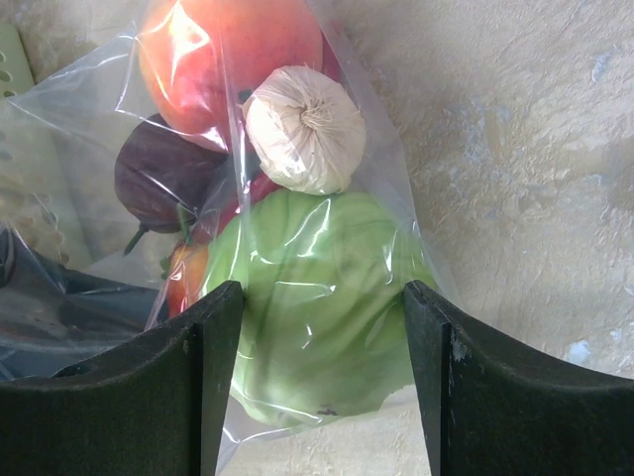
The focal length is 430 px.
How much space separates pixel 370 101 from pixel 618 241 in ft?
0.39

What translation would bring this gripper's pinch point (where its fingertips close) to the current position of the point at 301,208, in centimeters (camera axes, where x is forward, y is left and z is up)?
(0.8, 0.8, 2.9)

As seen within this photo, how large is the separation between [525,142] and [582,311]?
7.4 centimetres

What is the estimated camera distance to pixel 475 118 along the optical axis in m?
0.18

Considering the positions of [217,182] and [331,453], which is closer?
[217,182]

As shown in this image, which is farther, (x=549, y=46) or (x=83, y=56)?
(x=83, y=56)

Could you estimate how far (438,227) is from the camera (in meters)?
0.20

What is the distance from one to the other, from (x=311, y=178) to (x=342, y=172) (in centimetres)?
1.1

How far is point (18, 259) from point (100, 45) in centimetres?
15.5

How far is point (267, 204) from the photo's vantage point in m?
0.16

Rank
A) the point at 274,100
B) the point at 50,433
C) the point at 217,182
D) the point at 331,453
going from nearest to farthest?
the point at 50,433
the point at 274,100
the point at 217,182
the point at 331,453

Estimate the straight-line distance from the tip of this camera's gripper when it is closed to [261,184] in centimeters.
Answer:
4.7

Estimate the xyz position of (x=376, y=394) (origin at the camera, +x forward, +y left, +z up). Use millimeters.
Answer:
(153, -22, -56)

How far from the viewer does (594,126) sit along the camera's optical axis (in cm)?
16.2

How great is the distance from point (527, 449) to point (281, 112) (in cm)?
12.3

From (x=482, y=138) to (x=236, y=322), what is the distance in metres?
0.13

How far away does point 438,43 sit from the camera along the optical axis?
0.18m

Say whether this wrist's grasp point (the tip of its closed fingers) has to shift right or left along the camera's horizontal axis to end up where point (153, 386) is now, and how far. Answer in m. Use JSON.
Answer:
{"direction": "left", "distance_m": 0.030}

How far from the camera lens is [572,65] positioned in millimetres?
163

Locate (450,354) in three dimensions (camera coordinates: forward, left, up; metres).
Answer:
(0.094, -0.030, -0.026)

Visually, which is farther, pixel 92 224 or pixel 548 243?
pixel 92 224

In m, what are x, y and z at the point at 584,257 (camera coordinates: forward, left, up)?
(0.170, -0.109, -0.008)

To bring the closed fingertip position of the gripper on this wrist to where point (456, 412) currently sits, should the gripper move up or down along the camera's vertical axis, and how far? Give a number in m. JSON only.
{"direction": "down", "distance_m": 0.019}

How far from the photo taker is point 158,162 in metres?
0.21

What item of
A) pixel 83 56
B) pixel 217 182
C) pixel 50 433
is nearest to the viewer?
pixel 50 433

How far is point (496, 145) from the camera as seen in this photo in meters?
0.18

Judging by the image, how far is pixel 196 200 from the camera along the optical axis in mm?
210
